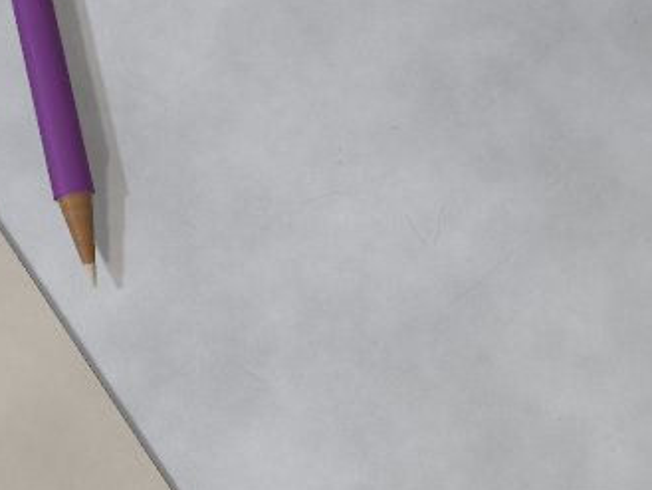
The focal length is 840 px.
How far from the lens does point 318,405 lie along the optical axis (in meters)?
0.32

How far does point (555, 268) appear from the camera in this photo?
0.33m

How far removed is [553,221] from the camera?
0.33 meters

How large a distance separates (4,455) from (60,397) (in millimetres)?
28

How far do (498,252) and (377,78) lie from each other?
0.08m

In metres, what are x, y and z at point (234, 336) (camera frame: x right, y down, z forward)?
(-0.034, 0.034, 0.315)

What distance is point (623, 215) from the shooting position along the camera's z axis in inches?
13.09

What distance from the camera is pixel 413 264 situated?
32.3 centimetres

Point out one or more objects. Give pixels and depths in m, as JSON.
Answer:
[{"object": "marker", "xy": [50, 84], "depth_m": 0.304}]

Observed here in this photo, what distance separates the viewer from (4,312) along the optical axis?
1.005ft

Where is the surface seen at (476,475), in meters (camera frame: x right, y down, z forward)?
(0.056, 0.085, 0.317)

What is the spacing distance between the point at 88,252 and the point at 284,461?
0.10 meters

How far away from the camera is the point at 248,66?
0.33 meters

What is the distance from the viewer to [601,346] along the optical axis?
0.33 metres
